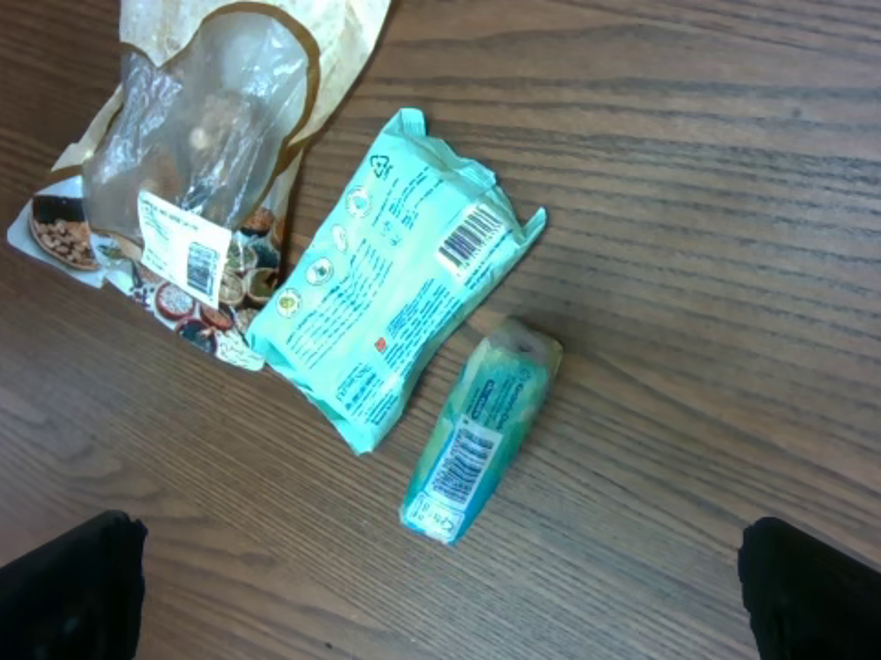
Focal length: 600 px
to get to the teal packet at (419, 241), which way does the gripper go and how far on each axis
Answer: 0.016 m left, 0.006 m up and 0.151 m forward
How far should the hand move laterally to line up with the printed label at (188, 241)?
(A) 0.120 m left
(B) 0.120 m right
Answer: (A) 0.120 m left
fingertips to the printed label at (188, 241), forward component along the approach axis only?
(A) 0.181 m
(B) 0.335 m
Answer: (A) 0.181 m
